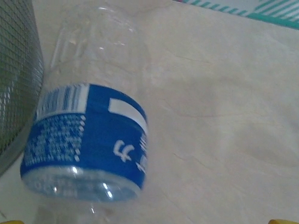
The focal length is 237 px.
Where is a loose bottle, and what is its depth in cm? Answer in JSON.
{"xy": [84, 141], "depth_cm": 10.1}
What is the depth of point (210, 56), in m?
0.23
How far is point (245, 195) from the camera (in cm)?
17.0
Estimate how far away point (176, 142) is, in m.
0.18
